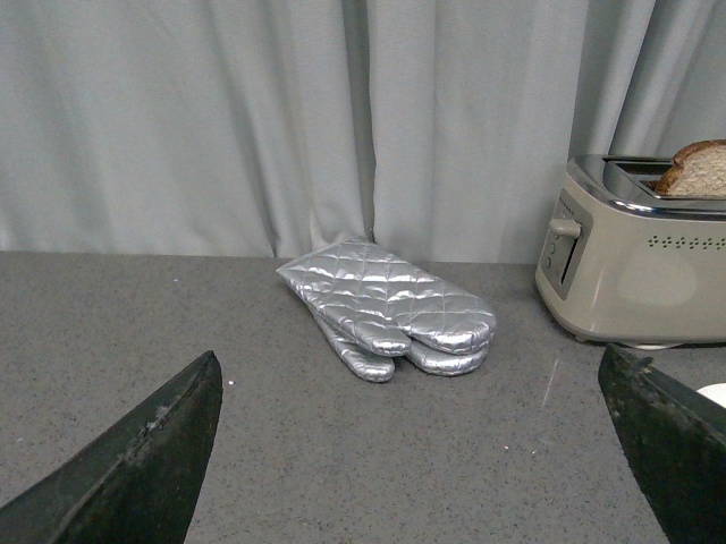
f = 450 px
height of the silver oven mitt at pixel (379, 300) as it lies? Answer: Around 4.8 centimeters
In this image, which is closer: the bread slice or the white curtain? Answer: The bread slice
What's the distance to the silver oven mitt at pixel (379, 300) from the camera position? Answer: Around 55.0 centimeters
